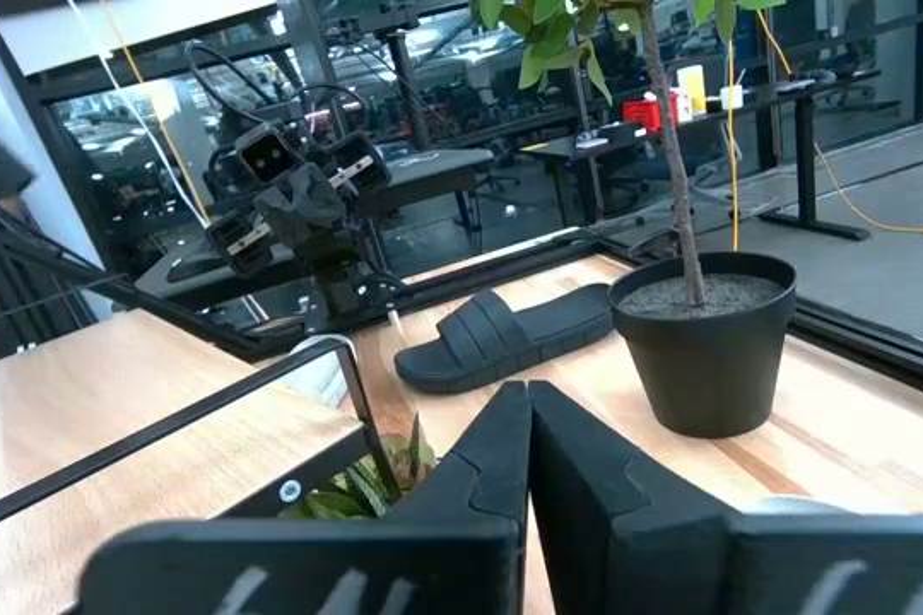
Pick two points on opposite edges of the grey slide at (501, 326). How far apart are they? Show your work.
Physical size ≈ 8.4 cm
Edge pixels: (487, 290), (518, 369)
Apparent size = √((518 - 487)² + (369 - 290)²) = 85 px
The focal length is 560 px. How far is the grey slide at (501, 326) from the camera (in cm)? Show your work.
Depth = focal length × physical size / apparent size = 560 × 8.4 / 85 = 55.3 cm
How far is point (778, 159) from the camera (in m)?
4.54
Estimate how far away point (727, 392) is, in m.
0.36
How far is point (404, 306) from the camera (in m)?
0.79
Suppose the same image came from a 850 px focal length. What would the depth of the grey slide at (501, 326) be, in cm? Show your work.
Depth = focal length × physical size / apparent size = 850 × 8.4 / 85 = 84.0 cm
